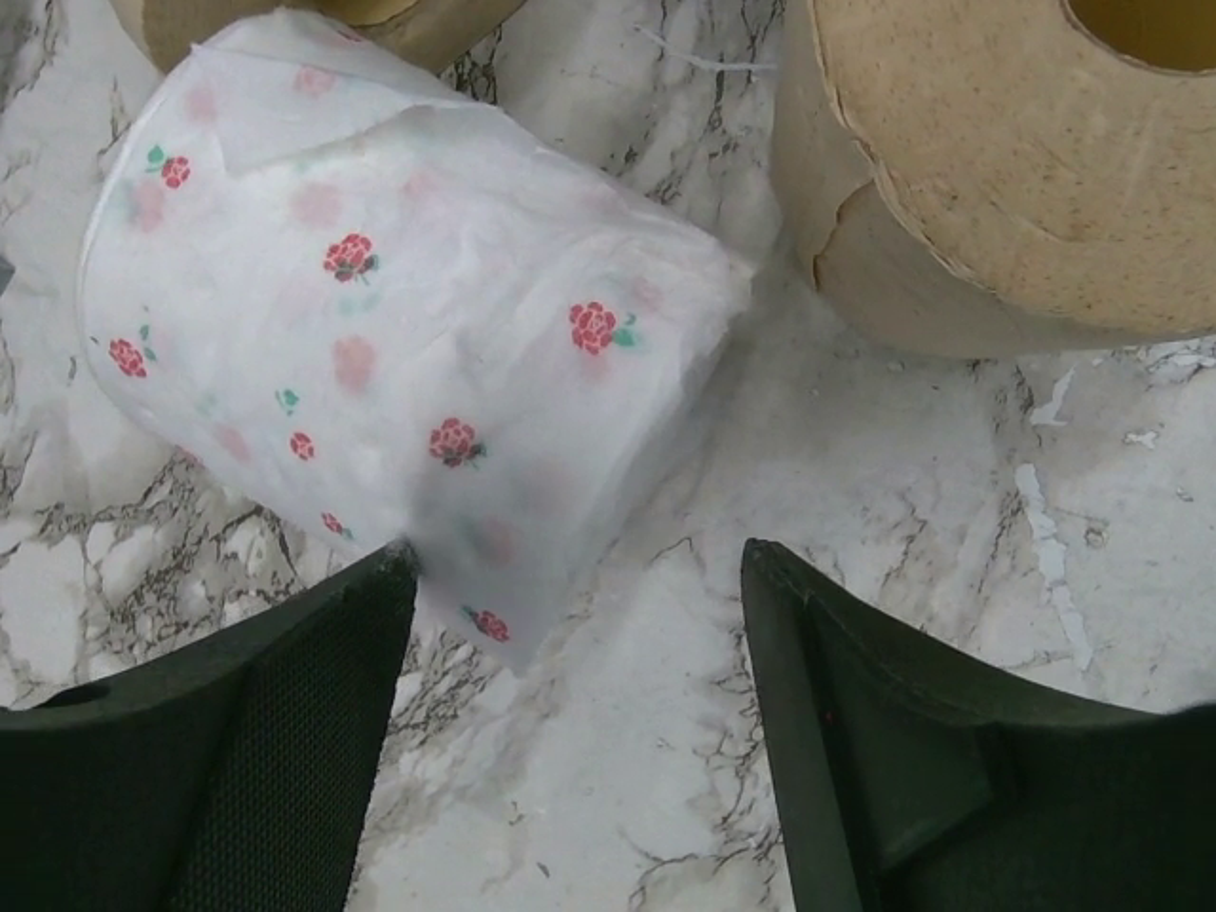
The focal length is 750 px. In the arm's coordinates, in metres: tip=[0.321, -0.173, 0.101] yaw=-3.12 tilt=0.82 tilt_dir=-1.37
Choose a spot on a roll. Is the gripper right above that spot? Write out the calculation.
Roll: pixel (415, 331)
Spot straight below the gripper: (578, 558)
Error right in the picture ~ -0.025 m
Error up in the picture ~ 0.044 m
Picture right, in the arm's axes = (cos(yaw), sin(yaw)) = (cos(-3.12), sin(-3.12)) = (-1.000, -0.022)
Picture up, in the arm's axes = (-sin(yaw), cos(yaw)) = (0.022, -1.000)
Move = error right * picture right + error up * picture up = -0.025 * (-1.000, -0.022) + 0.044 * (0.022, -1.000) = (0.026, -0.043) m
Target = tip + move = (0.321, -0.173) + (0.026, -0.043) = (0.347, -0.216) m
Distance to move = sqrt(0.026**2 + (-0.043)**2) = 0.050 m
Lined up (within 0.02 m)? 0.050 >= 0.02, so no
